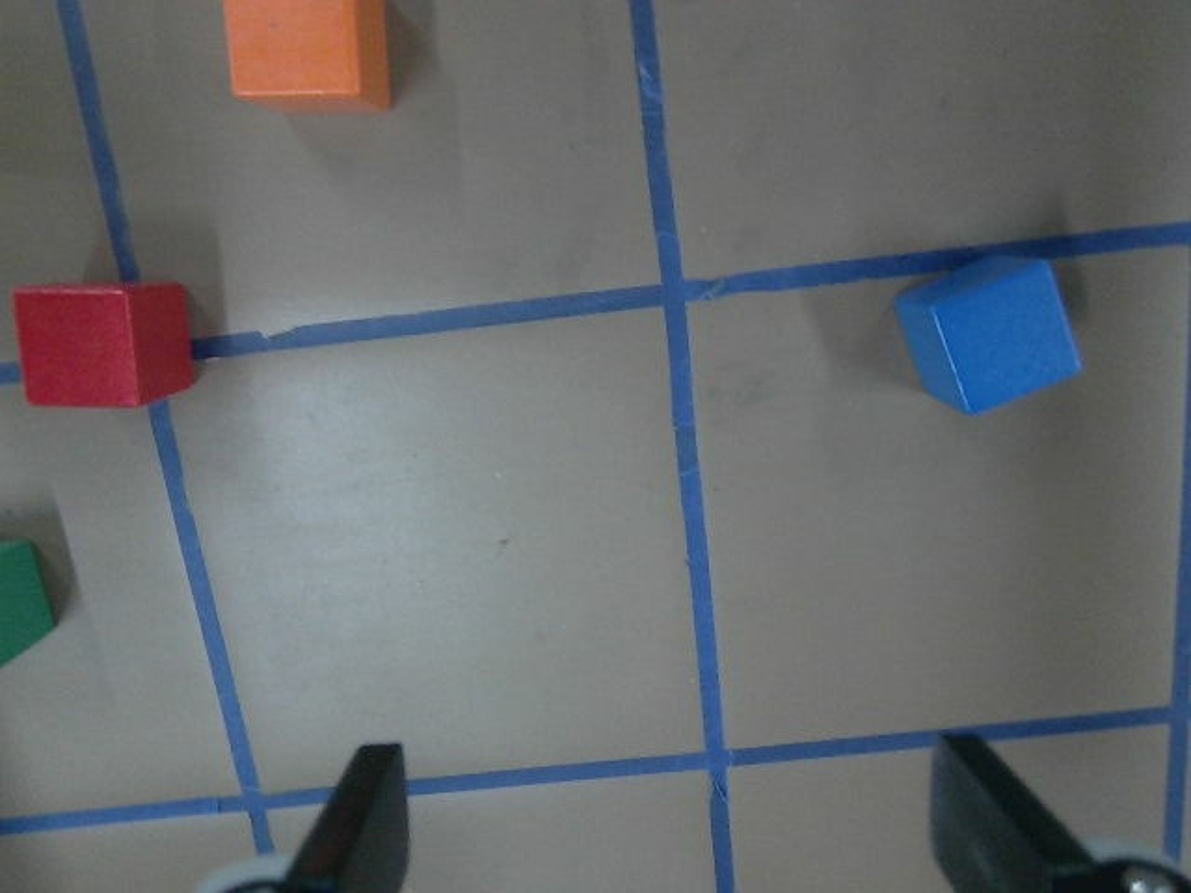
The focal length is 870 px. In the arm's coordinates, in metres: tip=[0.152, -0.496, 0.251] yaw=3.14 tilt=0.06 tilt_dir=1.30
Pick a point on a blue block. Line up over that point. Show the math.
Blue block: at (990, 339)
Spot straight below the gripper: (633, 474)
Error right in the picture ≈ 0.143 m
Error up in the picture ≈ 0.064 m
Picture right, in the arm's axes = (cos(yaw), sin(yaw)) = (cos(3.14), sin(3.14)) = (-1.000, 0.002)
Picture up, in the arm's axes = (-sin(yaw), cos(yaw)) = (-0.002, -1.000)
Move = error right · picture right + error up · picture up = 0.143 · (-1.000, 0.002) + 0.064 · (-0.002, -1.000) = (-0.143, -0.064) m
New position = tip + move = (0.152, -0.496) + (-0.143, -0.064) = (0.009, -0.560) m
Length of the move = √((-0.143)² + (-0.064)²) = 0.157 m
Lined up already (within 0.02 m)? 0.157 ≥ 0.02, so no
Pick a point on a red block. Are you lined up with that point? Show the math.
Red block: at (101, 345)
Spot straight below the gripper: (633, 474)
Error right in the picture ≈ -0.219 m
Error up in the picture ≈ 0.070 m
Picture right, in the arm's axes = (cos(yaw), sin(yaw)) = (cos(3.14), sin(3.14)) = (-1.000, 0.002)
Picture up, in the arm's axes = (-sin(yaw), cos(yaw)) = (-0.002, -1.000)
Move = error right · picture right + error up · picture up = -0.219 · (-1.000, 0.002) + 0.070 · (-0.002, -1.000) = (0.219, -0.070) m
New position = tip + move = (0.152, -0.496) + (0.219, -0.070) = (0.371, -0.566) m
Length of the move = √(0.219² + (-0.070)²) = 0.230 m
Lined up (within 0.02 m)? 0.230 ≥ 0.02, so no
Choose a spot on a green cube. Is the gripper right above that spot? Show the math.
Green cube: at (26, 618)
Spot straight below the gripper: (633, 474)
Error right in the picture ≈ -0.297 m
Error up in the picture ≈ -0.063 m
Picture right, in the arm's axes = (cos(yaw), sin(yaw)) = (cos(3.14), sin(3.14)) = (-1.000, 0.002)
Picture up, in the arm's axes = (-sin(yaw), cos(yaw)) = (-0.002, -1.000)
Move = error right · picture right + error up · picture up = -0.297 · (-1.000, 0.002) + (-0.063) · (-0.002, -1.000) = (0.297, 0.062) m
New position = tip + move = (0.152, -0.496) + (0.297, 0.062) = (0.449, -0.434) m
Length of the move = √(0.297² + 0.062²) = 0.303 m
Lined up (within 0.02 m)? 0.303 ≥ 0.02, so no
